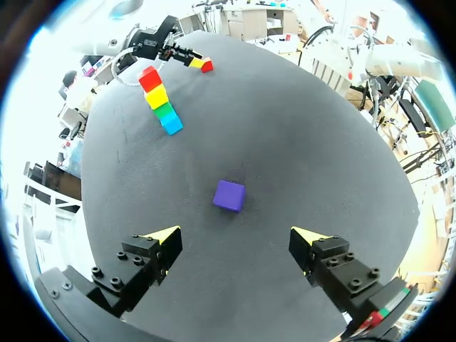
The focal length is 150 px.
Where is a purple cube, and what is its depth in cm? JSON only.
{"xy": [230, 194], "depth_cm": 17.3}
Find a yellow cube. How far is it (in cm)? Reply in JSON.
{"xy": [155, 97], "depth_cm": 18.5}
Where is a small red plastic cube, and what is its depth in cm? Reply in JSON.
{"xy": [149, 78], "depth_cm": 16.0}
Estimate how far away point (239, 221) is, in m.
0.190
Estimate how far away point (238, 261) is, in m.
0.171
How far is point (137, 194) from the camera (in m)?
0.220
